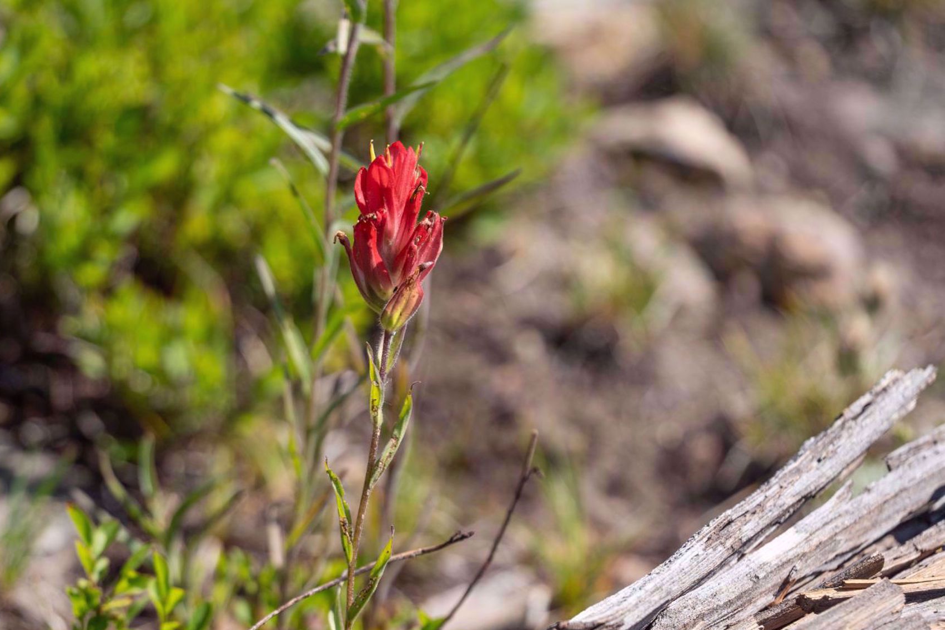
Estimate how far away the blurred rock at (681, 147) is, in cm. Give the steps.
Edge pixels: (592, 125), (752, 176)
Real size ≈ 9.4 cm
Size in pixels = √((752 - 592)² + (176 - 125)²) = 168 px
Focal length ≈ 9210 px
Depth = focal length × real size / size in pixels = 9210 × 9.4 / 168 = 515.3 cm
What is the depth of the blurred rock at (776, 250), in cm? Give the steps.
Edge pixels: (692, 245), (862, 245)
Real size ≈ 8.3 cm
Size in pixels = 862 - 692 = 170 px
Depth = focal length × real size / size in pixels = 9210 × 8.3 / 170 = 449.7 cm
